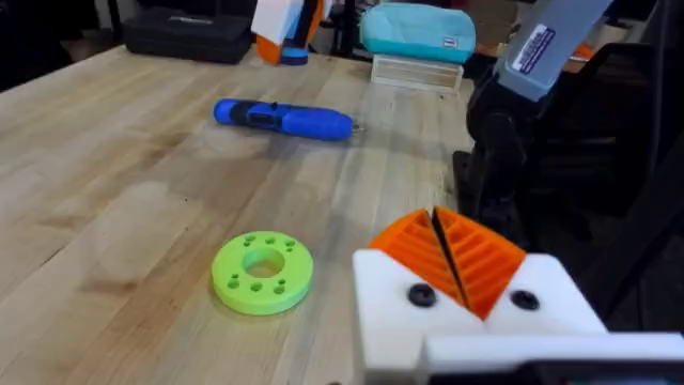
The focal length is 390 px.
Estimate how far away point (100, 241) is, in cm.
37.3
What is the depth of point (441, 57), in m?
0.80
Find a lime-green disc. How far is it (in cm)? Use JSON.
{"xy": [262, 266], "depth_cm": 36.0}
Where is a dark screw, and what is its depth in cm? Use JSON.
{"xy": [421, 293], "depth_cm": 11.6}
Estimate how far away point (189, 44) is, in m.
0.79
